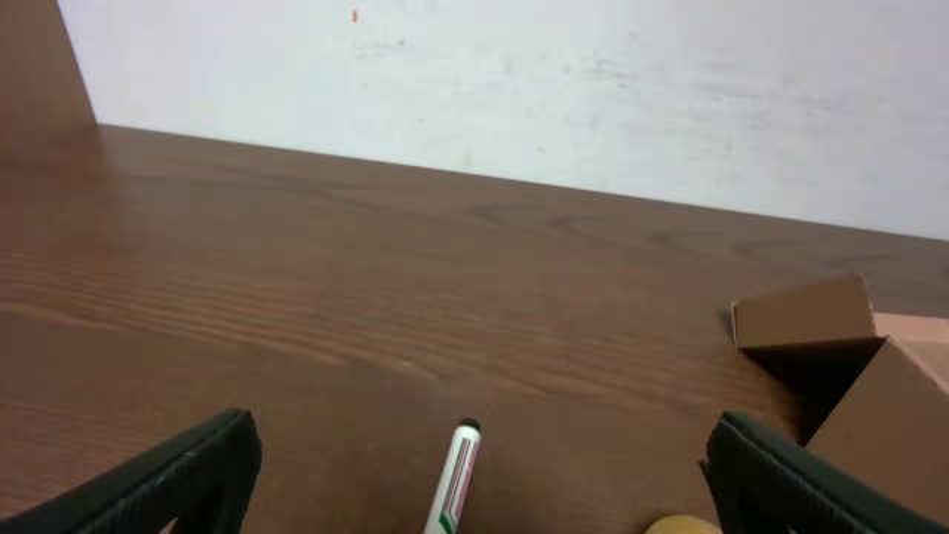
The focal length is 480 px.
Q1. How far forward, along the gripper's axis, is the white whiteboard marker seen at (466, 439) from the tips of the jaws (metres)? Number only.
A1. 0.129

